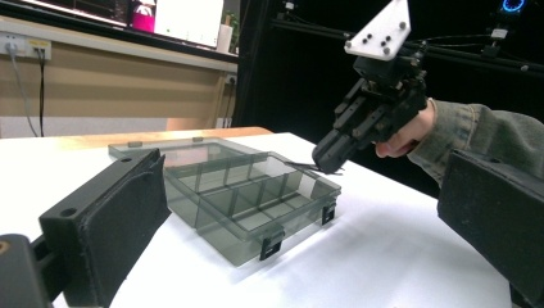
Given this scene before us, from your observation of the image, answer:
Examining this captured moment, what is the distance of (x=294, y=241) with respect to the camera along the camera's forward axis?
31.3 cm

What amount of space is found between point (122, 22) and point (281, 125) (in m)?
1.02

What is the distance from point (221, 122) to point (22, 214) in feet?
5.98

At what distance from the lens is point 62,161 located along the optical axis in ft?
1.15

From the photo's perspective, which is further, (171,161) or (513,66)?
(513,66)

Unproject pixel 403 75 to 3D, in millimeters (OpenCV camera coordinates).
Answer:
(127, -77, 268)

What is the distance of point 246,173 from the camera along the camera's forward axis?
1.391ft

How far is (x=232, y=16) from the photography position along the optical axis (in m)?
1.89

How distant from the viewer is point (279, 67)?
1.46 m

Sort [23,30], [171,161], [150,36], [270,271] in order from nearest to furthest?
[270,271]
[171,161]
[23,30]
[150,36]

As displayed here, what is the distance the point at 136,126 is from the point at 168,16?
2.214 ft

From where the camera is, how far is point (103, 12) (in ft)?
4.63

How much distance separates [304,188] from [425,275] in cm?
18.5

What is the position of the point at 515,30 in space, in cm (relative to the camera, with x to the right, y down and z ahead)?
(86.6, -44.2, 98.7)

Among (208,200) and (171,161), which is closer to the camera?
(208,200)

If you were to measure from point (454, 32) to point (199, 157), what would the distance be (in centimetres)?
119.1

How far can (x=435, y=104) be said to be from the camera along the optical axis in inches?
12.39

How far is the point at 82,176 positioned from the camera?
1.098ft

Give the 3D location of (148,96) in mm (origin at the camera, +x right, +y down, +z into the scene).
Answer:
(-716, -332, 1604)

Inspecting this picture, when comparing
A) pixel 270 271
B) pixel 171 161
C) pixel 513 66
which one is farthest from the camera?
pixel 513 66

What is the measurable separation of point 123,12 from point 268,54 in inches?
32.36

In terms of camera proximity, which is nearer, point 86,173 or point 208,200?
point 208,200

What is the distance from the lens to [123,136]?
1.576 ft
